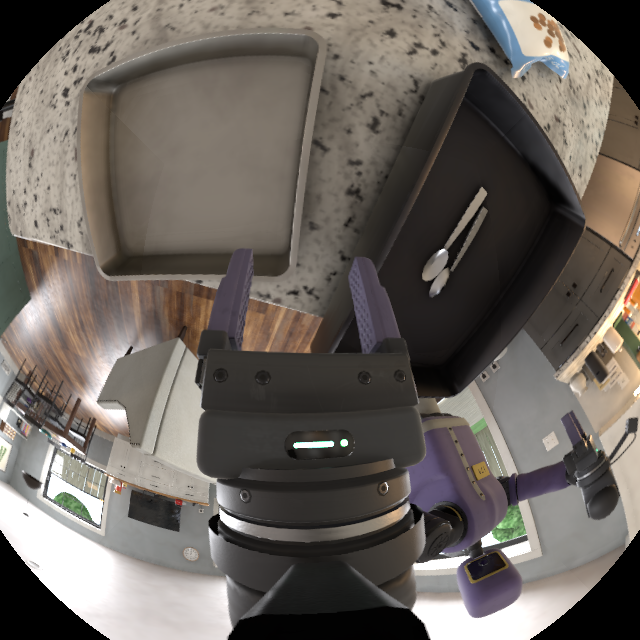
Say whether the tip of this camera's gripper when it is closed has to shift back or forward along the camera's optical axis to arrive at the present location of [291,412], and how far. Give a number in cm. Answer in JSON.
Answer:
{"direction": "back", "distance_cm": 6.5}

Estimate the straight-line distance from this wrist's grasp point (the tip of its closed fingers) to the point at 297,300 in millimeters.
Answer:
152

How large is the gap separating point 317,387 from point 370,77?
250 mm

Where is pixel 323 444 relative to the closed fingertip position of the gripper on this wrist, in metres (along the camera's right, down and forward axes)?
(0.010, 0.065, -0.071)

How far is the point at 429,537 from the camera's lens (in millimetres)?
218

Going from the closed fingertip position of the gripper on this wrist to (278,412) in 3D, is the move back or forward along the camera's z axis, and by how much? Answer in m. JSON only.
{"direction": "back", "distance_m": 0.066}

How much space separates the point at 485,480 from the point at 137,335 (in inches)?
83.50

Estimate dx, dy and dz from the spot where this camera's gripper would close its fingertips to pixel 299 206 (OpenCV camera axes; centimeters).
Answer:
(-0.6, -5.4, 3.4)

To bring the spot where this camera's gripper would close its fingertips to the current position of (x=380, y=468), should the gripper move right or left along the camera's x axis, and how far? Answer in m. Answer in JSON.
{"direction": "right", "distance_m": 0.025}

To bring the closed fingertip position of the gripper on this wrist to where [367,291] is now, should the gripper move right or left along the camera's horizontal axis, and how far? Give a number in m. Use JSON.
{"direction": "right", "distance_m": 0.032}

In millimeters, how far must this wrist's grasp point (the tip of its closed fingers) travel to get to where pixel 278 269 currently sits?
87

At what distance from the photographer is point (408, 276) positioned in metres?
0.27

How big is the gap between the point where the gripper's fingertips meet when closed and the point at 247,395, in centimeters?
8.5

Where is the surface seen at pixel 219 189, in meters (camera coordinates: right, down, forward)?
(-0.095, -0.124, 0.180)

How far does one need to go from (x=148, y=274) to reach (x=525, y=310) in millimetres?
487

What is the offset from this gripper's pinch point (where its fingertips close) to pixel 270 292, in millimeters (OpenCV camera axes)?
(-49, 0, 139)

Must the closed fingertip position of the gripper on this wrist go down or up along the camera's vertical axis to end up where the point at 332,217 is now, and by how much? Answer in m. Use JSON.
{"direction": "up", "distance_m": 0.070}

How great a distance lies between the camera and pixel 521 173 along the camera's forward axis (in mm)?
172

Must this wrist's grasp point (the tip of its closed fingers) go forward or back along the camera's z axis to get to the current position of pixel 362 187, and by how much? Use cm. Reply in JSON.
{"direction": "forward", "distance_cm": 7.0}

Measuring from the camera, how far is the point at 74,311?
1163mm
